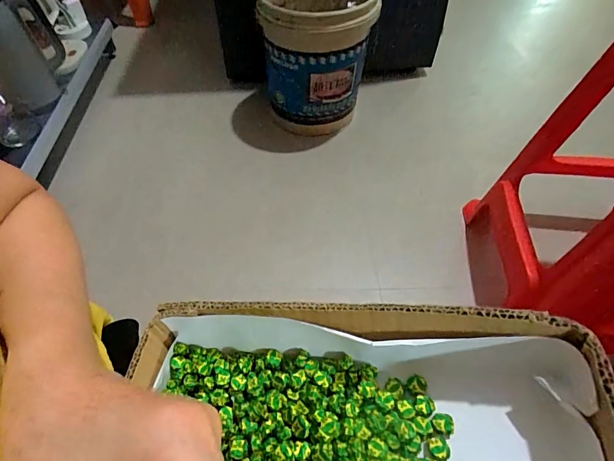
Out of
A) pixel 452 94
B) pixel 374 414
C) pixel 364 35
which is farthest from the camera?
pixel 452 94

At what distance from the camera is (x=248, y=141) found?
1067 millimetres

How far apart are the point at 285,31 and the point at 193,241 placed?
1.770ft

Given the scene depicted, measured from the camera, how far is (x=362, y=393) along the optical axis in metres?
0.259

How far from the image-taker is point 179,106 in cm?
110.1

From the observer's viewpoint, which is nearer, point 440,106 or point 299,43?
point 299,43

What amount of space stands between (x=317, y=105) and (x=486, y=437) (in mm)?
818

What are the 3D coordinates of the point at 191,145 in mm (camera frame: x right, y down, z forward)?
(-334, -243, 1053)

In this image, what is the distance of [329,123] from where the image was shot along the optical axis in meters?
0.979

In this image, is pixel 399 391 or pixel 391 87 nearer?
pixel 399 391

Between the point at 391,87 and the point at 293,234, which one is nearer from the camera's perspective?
the point at 293,234

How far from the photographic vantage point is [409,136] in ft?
3.247

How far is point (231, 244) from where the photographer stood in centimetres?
94.4

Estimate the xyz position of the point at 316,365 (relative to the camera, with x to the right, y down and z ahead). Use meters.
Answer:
(0.006, 0.097, 0.273)

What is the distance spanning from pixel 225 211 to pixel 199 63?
68.1 centimetres

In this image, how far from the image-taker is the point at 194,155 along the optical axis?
104.6cm

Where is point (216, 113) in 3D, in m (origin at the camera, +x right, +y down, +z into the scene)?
(-0.266, -0.341, 1.075)

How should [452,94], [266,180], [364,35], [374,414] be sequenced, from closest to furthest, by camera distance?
[374,414] → [364,35] → [266,180] → [452,94]

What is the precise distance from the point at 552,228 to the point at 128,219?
992mm

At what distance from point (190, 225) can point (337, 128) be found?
457mm

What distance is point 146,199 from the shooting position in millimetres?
977

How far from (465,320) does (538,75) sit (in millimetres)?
1193

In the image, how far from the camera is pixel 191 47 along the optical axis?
1.286 m
